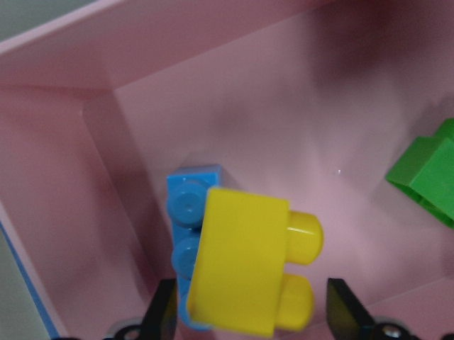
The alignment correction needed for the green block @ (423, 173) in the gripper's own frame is 110 mm to the right and 51 mm up.
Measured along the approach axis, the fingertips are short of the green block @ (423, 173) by 54 mm.
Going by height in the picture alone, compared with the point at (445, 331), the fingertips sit higher.
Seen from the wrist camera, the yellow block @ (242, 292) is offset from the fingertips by 7 mm to the left.
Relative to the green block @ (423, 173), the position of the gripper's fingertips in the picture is lower.
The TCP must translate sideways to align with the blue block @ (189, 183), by 35 mm to the left.
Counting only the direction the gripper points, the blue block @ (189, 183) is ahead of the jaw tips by 32 mm.
